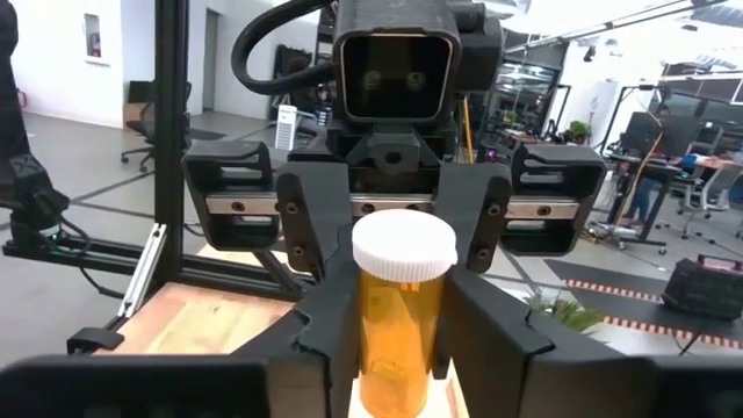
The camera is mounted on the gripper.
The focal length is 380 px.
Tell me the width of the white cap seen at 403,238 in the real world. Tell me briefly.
Something like 1.0 inches.
